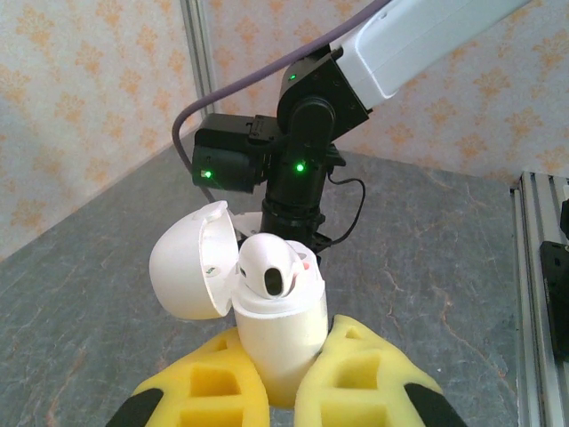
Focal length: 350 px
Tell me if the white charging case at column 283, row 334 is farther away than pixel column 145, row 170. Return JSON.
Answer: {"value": false}
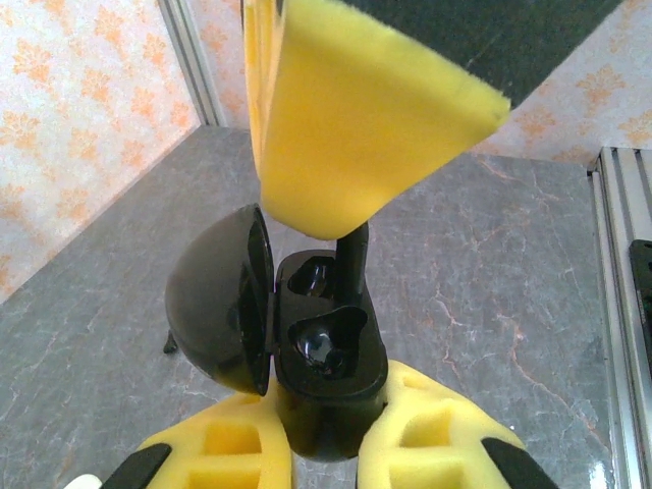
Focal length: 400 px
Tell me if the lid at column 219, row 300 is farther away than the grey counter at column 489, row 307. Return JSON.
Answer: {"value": false}
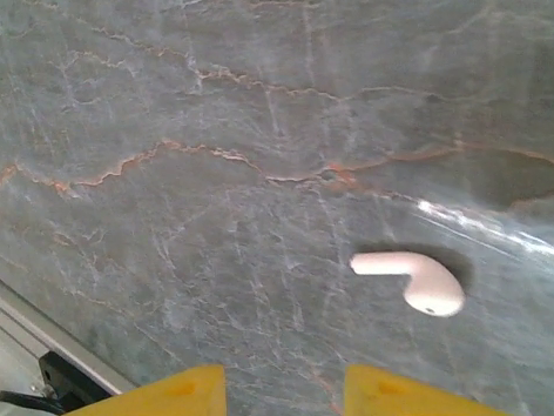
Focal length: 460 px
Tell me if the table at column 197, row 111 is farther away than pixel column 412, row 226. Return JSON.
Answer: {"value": true}
